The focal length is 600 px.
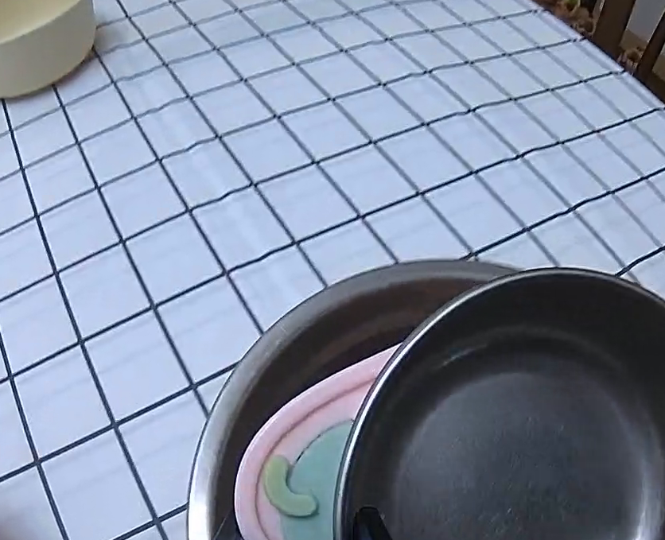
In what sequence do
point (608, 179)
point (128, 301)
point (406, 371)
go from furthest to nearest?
point (608, 179) > point (128, 301) > point (406, 371)

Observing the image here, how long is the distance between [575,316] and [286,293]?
151mm

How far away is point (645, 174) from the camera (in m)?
0.35

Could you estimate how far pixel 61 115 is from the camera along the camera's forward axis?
360mm

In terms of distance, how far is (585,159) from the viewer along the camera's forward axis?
1.163 feet

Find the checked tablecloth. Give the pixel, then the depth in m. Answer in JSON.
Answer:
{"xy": [231, 170], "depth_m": 0.328}

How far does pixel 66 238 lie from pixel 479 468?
242 mm

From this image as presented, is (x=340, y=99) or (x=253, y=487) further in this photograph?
(x=340, y=99)

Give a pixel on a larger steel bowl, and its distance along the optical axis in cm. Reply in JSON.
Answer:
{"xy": [302, 345], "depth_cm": 18.5}

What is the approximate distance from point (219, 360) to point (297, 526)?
0.14 meters

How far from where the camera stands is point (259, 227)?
0.30 metres

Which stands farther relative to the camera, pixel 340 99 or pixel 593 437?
pixel 340 99

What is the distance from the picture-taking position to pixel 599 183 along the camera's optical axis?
0.34 meters

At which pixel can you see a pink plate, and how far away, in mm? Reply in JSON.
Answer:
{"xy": [302, 440], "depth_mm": 133}

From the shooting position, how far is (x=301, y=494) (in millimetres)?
127

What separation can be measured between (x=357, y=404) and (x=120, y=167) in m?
0.25

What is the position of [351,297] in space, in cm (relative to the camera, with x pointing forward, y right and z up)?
(19.3, 0.6, -0.9)

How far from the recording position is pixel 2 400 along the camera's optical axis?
239mm

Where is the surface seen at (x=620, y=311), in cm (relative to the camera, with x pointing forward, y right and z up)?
(15.4, 8.1, -0.9)

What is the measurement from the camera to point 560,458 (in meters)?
0.16

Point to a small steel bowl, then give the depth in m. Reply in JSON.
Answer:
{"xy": [541, 440], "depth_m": 0.162}

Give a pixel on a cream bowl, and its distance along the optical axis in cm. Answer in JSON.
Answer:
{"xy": [24, 35], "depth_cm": 32.8}
